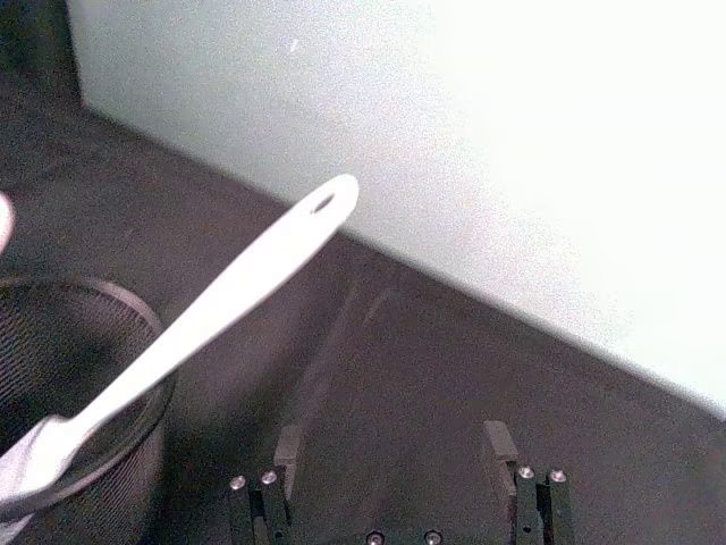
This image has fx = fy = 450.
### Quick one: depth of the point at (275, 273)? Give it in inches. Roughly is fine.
About 5 inches

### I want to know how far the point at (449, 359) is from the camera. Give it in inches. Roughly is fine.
About 13 inches

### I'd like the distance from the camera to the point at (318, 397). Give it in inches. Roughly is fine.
About 11 inches

